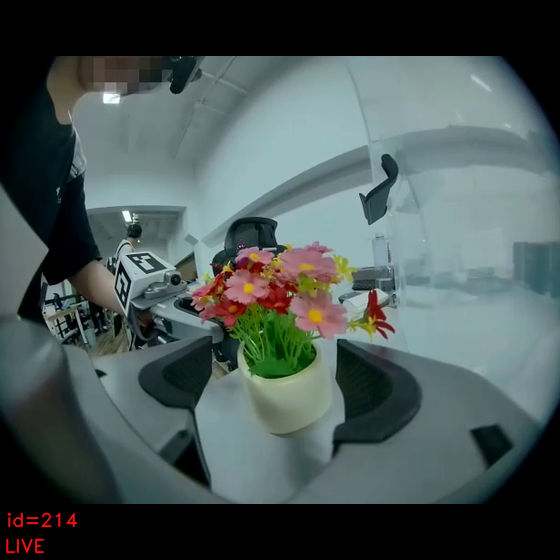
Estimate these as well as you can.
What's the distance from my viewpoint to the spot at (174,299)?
Close to 6.8 inches.

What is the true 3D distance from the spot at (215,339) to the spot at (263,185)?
47.2 inches or so.

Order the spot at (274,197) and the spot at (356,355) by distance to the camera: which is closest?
The nearer one is the spot at (356,355).

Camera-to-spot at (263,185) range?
Looks like 38.9 inches.

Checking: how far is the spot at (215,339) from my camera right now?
Roughly 6.0 inches.

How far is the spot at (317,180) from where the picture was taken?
It's roughly 33.2 inches from the lens.

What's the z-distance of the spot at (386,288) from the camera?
The spot at (386,288) sits about 16.5 inches away.

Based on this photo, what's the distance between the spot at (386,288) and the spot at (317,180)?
Approximately 34.1 inches.

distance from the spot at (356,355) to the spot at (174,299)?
About 9.0 inches.

